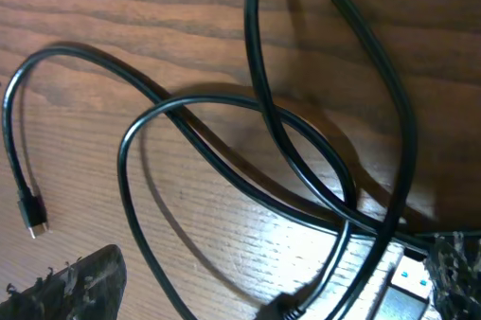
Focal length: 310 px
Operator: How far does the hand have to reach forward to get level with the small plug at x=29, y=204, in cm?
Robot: 8.9 cm
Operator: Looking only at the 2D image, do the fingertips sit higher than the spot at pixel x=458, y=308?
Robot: yes
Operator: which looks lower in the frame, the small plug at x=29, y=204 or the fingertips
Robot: the fingertips
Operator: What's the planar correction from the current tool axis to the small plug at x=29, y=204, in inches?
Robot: 5.9 in left and 1.3 in down
